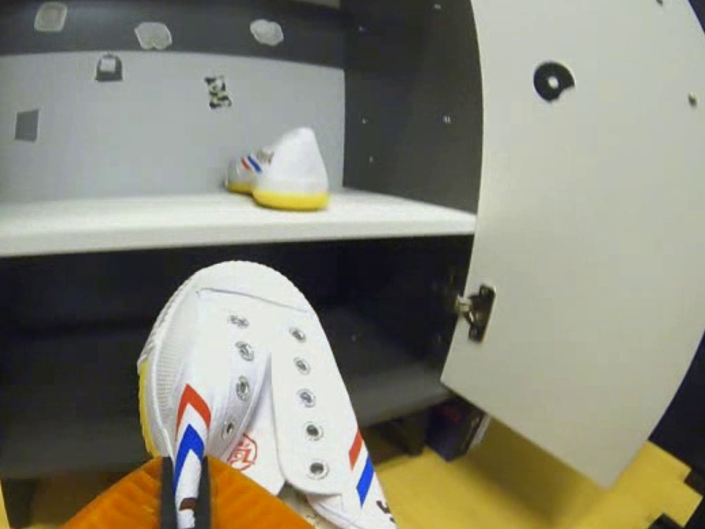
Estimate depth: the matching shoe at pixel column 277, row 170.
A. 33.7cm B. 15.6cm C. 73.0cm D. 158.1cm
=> A.
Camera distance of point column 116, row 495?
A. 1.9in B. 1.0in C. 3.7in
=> C.
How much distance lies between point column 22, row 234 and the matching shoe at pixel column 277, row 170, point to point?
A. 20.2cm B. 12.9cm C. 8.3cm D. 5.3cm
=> A.
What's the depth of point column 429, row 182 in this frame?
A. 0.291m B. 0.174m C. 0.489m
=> C.
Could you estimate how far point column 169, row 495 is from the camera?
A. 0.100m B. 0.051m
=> A.
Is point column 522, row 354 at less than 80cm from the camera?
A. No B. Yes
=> B.
